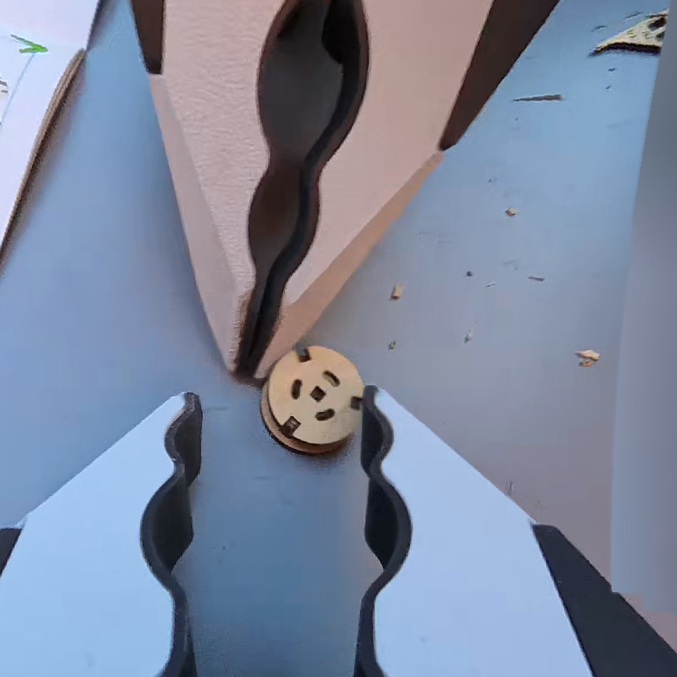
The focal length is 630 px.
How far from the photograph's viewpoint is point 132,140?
18.1cm

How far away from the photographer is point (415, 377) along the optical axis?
0.17 metres

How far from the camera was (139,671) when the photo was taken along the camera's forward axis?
0.06 metres

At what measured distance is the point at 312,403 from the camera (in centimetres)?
15.2

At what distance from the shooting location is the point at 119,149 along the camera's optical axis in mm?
179

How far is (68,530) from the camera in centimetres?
8.6

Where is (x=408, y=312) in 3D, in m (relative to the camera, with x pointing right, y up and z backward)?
(0.018, 0.005, -0.181)

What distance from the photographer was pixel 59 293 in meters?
0.16

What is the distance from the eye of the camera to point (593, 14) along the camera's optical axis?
0.25 meters

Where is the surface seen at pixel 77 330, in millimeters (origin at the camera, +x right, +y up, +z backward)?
(-66, 1, -154)

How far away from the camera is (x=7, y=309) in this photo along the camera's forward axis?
15.1 centimetres

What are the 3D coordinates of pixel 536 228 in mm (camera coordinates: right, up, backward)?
(57, 30, -205)
